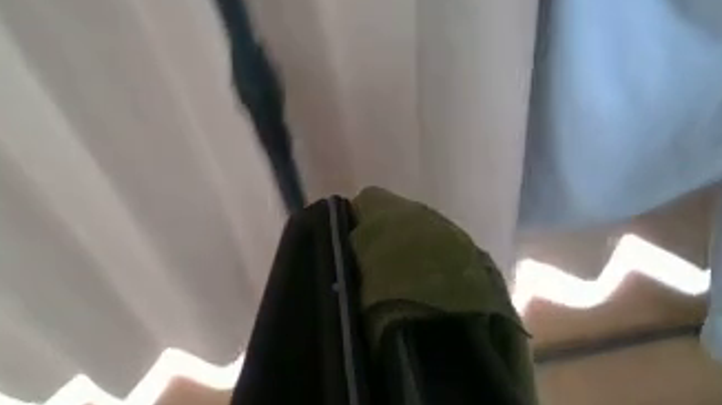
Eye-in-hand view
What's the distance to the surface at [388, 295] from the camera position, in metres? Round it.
0.10 m.
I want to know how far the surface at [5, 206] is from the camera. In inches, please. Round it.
Estimated at 33 in.
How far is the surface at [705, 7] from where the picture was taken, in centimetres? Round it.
It's roughly 61 cm from the lens.
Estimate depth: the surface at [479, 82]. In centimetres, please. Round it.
Depth: 73 cm.
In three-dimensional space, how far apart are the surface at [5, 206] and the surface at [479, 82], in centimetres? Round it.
I get 57 cm.
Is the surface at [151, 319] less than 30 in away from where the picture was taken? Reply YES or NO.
NO.
